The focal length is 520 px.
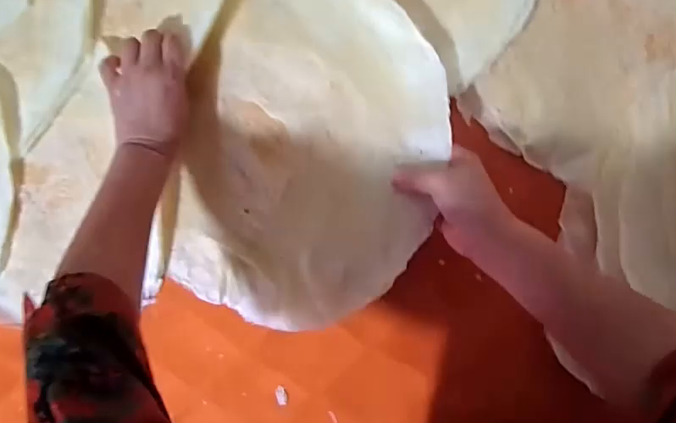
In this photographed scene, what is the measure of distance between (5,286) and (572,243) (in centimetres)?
67.5

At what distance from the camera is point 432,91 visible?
47.8 centimetres

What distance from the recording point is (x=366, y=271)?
0.499 m

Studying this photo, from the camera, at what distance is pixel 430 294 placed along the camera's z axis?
525 mm

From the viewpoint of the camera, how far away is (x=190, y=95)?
0.506 m

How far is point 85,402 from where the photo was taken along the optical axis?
279 mm

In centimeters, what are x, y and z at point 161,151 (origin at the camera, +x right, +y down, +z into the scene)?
(-16.8, -5.2, 47.1)

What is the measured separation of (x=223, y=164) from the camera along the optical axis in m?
0.522

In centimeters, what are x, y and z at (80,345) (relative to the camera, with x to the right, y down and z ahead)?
(-17.0, 9.1, 30.5)

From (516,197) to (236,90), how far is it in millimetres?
306

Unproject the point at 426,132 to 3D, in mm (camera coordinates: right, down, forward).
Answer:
(84, -74, 485)

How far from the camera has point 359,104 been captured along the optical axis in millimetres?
501

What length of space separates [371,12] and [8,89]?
45.5 centimetres

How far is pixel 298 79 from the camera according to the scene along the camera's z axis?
1.662 ft

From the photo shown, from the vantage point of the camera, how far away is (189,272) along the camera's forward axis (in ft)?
1.787
